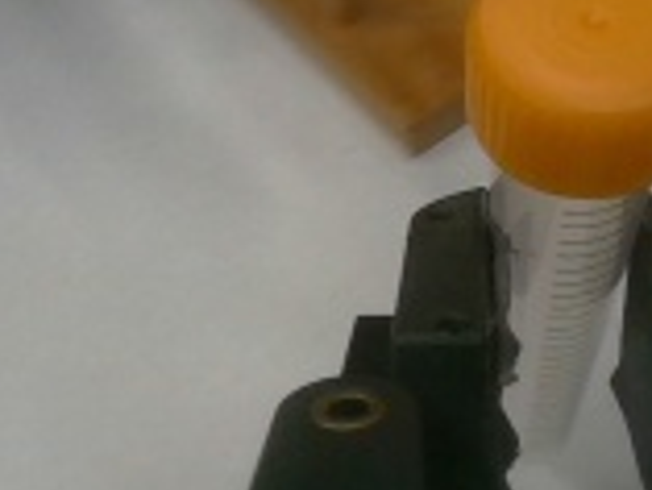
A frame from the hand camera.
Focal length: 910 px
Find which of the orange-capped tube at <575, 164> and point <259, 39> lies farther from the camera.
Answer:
point <259, 39>
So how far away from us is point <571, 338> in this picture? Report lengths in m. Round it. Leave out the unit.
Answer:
0.10
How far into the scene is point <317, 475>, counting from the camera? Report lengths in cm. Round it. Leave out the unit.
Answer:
7
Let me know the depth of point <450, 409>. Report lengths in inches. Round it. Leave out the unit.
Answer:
3
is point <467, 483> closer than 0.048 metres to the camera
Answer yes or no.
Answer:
no
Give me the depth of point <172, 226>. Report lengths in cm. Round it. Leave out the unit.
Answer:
25
